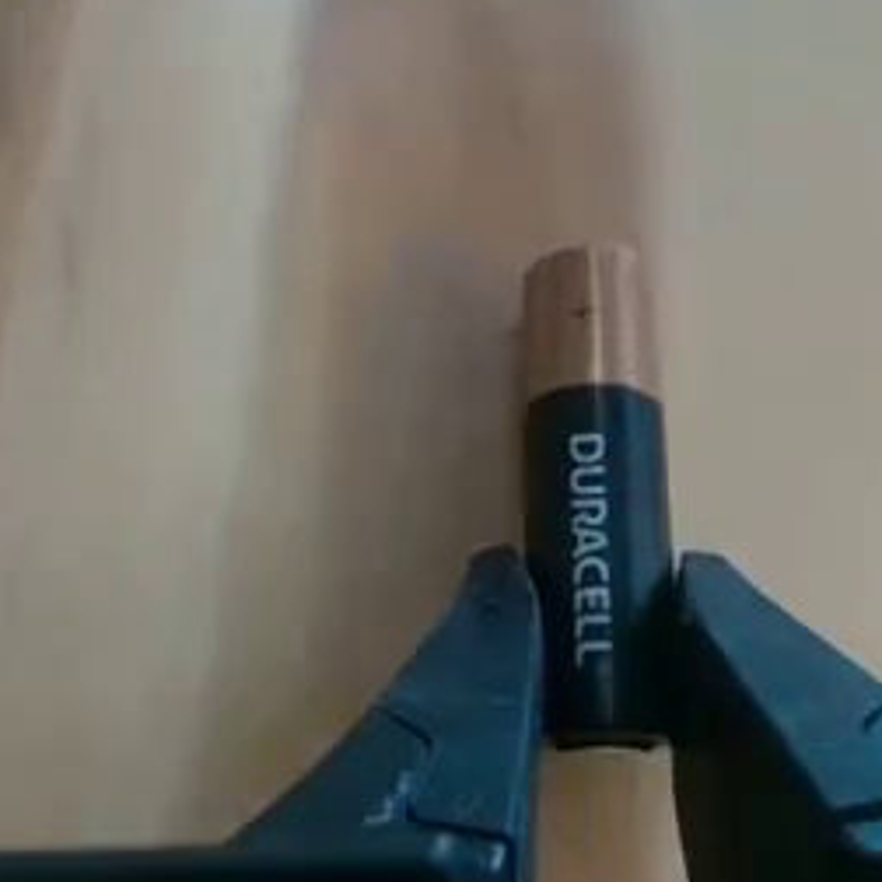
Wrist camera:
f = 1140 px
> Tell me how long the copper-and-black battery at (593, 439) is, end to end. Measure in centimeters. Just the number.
4.6
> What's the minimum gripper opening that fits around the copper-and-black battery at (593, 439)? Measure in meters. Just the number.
0.013
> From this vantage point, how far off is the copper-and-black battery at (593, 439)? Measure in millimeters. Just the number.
102
